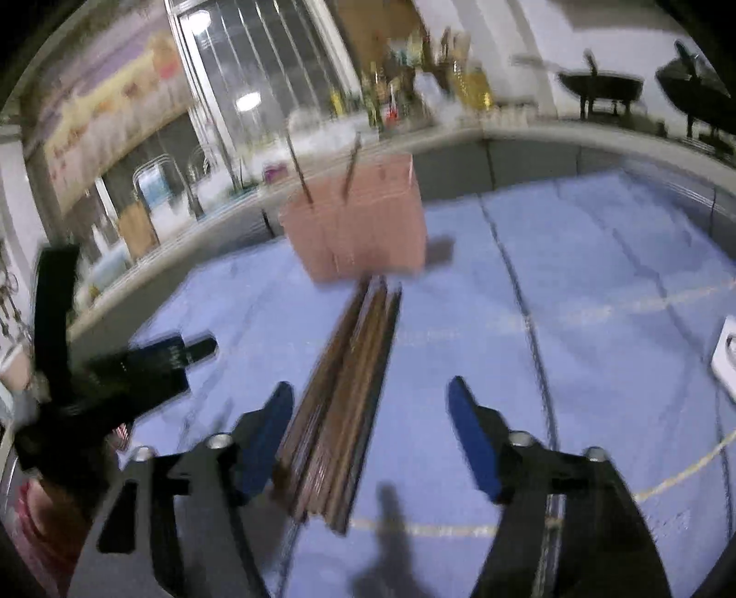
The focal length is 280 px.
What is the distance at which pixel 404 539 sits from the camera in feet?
0.42

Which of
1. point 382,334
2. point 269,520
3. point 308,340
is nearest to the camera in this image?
point 269,520

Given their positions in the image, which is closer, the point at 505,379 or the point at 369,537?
the point at 369,537

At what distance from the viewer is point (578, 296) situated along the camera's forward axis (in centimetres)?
21.1

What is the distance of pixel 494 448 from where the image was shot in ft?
0.23

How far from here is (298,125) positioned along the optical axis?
3.353 ft

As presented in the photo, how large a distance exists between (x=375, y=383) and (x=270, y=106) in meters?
1.50

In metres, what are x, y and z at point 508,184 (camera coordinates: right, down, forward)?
(0.449, -0.426, 0.779)

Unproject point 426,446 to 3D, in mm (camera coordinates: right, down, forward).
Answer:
(36, 87, 170)

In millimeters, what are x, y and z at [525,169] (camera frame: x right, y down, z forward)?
(455, -428, 666)

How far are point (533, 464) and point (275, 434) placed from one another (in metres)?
0.08

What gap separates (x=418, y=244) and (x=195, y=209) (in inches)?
41.15

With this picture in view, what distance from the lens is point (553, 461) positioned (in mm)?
63

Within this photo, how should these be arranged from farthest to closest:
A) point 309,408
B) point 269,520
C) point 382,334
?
point 382,334, point 309,408, point 269,520

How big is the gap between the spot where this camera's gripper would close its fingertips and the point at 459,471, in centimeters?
8.2

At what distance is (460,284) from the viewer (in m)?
0.28

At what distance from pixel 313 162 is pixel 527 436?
90.5 cm

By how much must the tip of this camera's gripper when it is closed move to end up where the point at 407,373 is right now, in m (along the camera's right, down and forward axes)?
(0.027, 0.010, 0.091)

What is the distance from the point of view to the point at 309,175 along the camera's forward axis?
2.274ft

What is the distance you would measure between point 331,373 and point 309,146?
3.828 feet

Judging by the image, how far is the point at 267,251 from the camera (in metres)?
0.55

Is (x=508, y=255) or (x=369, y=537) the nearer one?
(x=369, y=537)

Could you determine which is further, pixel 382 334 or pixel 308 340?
pixel 308 340

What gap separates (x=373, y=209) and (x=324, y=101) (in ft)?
4.03

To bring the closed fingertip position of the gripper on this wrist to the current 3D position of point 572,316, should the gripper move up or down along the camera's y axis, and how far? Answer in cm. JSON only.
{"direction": "up", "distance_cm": 3.5}

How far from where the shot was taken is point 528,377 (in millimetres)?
177

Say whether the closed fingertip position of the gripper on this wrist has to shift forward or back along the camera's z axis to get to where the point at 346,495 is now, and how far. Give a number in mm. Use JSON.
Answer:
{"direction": "forward", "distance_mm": 30}
